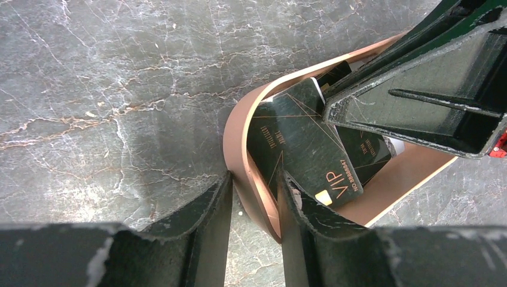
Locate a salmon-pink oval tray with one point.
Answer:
(x=238, y=134)
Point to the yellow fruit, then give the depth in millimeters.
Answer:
yellow fruit not found
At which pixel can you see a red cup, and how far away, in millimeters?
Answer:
red cup not found
